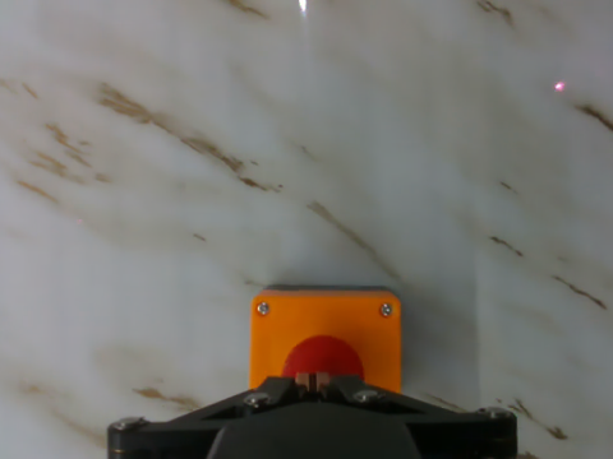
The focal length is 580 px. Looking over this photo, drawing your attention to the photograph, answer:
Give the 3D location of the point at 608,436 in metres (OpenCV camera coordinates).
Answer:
(0.182, 0.125, 0.345)

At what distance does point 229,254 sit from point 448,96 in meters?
0.166

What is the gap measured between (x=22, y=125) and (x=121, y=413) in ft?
0.616

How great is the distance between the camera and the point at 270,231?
1.165 ft

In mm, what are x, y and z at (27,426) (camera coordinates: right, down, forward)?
(-171, 121, 361)

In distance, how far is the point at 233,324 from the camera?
35.6cm

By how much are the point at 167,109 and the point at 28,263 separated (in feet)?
0.419

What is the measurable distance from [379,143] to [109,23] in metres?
0.183

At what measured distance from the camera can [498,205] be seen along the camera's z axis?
349 mm

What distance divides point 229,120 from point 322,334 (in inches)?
5.86

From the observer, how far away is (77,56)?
361 mm

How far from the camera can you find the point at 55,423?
361mm

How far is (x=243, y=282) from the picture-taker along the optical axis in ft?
1.167

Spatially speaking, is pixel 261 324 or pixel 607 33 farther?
pixel 607 33

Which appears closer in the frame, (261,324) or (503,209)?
(261,324)

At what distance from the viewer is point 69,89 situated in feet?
1.185

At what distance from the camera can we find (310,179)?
35.4 centimetres

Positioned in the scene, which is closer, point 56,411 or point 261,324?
point 261,324

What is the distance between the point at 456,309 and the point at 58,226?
25.0 centimetres

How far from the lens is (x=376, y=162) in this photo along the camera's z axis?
0.352 meters

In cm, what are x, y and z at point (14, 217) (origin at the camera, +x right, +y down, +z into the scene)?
(-18.0, -0.8, 36.2)
